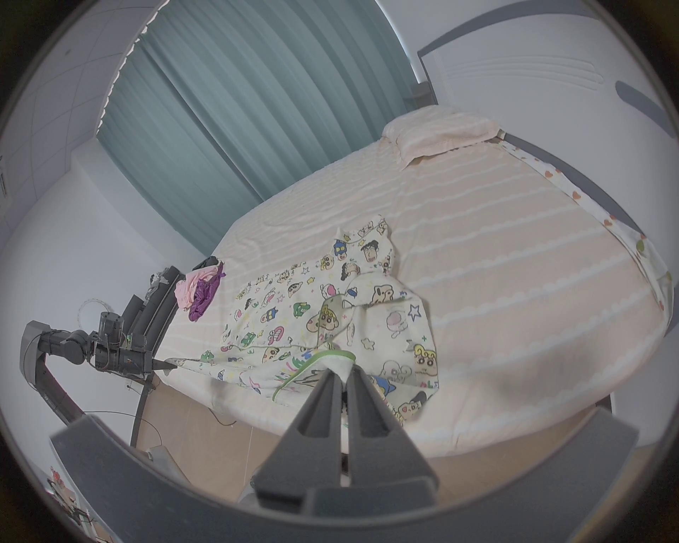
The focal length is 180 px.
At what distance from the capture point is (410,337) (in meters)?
0.251

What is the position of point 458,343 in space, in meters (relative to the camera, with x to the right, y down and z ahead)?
(0.167, 0.100, 0.218)

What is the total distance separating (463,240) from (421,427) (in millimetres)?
323

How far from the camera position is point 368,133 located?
4.219 feet

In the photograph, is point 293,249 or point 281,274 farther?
point 293,249

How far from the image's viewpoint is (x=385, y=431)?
4.7 centimetres

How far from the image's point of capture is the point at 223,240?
4.606 feet

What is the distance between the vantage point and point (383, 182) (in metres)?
0.607

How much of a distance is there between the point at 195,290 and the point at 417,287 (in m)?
1.049

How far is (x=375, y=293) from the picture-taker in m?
0.307

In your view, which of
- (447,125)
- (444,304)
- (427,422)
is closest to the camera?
(427,422)

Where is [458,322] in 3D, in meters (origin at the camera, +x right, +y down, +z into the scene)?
(0.176, 0.074, 0.235)

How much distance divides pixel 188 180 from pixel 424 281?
2.492 meters

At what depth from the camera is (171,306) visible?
6.106ft

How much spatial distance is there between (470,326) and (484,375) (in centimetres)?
7.1

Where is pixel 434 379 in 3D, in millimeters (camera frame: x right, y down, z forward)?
(126, 142, 202)

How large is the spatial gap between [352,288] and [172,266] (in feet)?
9.533

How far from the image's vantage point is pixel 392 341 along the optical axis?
26.3cm

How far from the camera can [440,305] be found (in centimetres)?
26.5

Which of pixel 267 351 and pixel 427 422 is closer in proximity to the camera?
pixel 427 422

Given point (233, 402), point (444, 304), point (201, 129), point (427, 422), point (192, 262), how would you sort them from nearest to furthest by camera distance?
1. point (427, 422)
2. point (444, 304)
3. point (233, 402)
4. point (201, 129)
5. point (192, 262)

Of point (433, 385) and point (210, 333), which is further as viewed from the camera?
point (210, 333)

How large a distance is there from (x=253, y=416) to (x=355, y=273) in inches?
14.65
